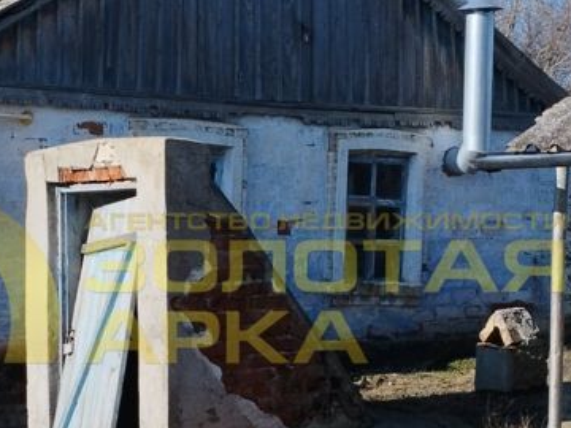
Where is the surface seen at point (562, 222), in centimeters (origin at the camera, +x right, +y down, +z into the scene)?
(140, 5, 634)

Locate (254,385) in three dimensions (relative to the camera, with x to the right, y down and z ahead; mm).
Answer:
(-207, 1151, 8077)

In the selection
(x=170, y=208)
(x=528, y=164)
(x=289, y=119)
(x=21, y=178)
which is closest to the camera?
(x=528, y=164)

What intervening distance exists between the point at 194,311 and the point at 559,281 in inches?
100

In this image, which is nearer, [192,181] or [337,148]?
[192,181]

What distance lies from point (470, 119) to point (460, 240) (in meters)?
7.14

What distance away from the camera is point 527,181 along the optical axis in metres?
13.9

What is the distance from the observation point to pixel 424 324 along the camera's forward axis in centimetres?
1309

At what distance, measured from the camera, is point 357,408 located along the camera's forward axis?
28.9ft

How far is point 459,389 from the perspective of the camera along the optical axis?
1106cm

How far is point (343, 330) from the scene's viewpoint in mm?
12605

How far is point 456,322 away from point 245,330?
5.70 metres

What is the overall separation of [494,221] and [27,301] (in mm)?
6512

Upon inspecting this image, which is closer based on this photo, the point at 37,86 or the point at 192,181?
the point at 192,181

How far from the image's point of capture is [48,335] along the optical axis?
8364 mm

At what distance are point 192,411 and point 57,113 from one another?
4.03 m

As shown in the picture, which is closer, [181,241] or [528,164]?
[528,164]

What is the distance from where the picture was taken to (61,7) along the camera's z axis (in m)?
10.9

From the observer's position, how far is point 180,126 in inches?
454

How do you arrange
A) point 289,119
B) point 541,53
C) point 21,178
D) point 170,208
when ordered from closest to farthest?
point 170,208 → point 21,178 → point 289,119 → point 541,53

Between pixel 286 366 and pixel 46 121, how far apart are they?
147 inches

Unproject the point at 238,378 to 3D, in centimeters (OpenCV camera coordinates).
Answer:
(-31, 109, 798)

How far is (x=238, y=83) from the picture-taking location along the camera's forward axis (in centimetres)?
1205
